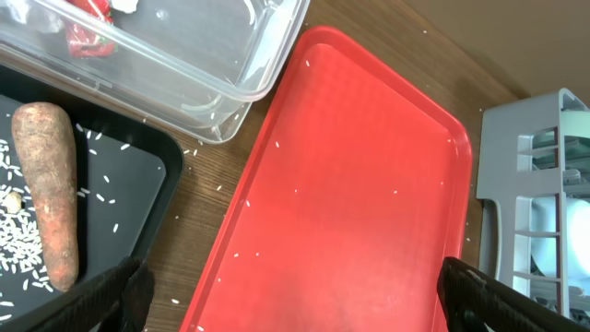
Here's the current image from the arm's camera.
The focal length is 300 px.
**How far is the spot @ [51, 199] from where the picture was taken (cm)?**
Approximately 20.1 cm.

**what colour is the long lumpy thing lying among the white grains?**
brown

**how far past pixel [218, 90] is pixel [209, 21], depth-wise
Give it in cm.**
Approximately 11.4 cm.

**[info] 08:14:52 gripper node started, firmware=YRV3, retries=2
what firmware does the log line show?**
YRV3

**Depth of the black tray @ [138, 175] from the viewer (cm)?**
Roughly 24.3 cm.

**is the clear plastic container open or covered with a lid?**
open, no lid on

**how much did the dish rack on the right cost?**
i can't tell its price from a photo.

